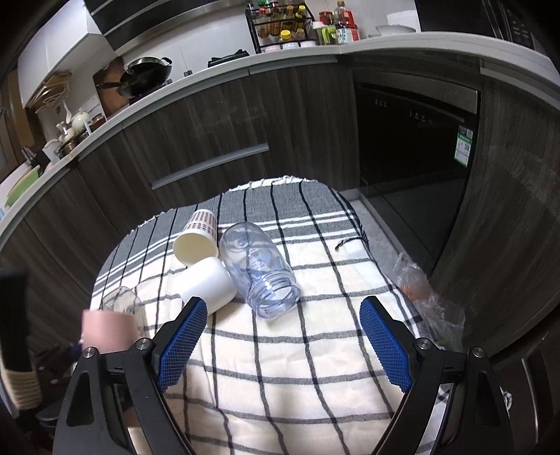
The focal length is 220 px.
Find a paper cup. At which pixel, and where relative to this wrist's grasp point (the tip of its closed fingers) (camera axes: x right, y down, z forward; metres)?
(196, 241), offset (-0.133, -0.036, 0.180)

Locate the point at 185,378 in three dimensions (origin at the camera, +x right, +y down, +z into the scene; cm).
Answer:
(-12.1, 17.0, 20.7)

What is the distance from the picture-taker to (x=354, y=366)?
0.190 m

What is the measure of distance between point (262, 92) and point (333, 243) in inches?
28.35

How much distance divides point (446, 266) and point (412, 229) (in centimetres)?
19.7

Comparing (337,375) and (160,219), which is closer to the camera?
(337,375)

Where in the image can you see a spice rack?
[290, 26]

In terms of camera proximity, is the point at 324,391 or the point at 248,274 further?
the point at 248,274

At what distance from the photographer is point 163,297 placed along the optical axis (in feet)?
1.015

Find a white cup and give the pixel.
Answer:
(207,281)

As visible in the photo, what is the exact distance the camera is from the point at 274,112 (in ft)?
2.529

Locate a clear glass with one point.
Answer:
[120, 302]

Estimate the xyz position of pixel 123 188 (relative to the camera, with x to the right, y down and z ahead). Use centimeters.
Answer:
(-80.8, -26.6, 84.7)

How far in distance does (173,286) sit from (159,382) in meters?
0.305

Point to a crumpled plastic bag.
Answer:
[424, 298]

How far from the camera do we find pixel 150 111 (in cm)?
64.8

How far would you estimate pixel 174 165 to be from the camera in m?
0.844

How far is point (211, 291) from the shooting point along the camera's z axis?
0.243 m

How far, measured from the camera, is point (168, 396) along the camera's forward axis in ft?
0.611

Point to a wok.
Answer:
[147, 75]

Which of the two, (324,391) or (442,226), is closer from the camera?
(324,391)

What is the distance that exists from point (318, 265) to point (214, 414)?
0.778ft

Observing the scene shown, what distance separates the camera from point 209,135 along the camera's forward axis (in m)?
0.788
